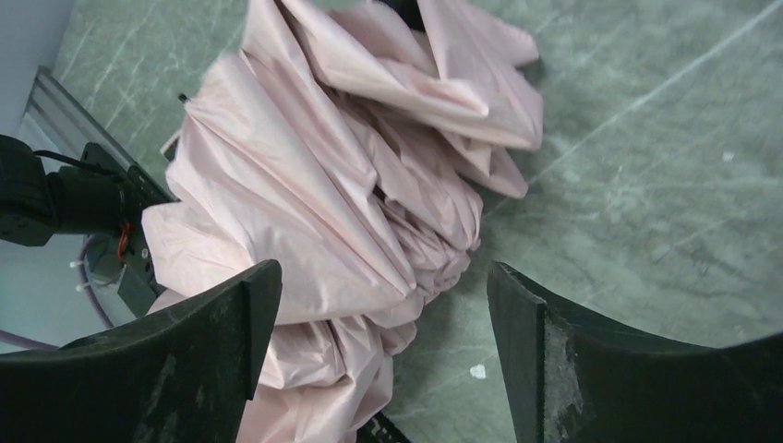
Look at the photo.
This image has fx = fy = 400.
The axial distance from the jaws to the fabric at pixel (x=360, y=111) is eleven centimetres.
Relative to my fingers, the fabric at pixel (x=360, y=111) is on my left.
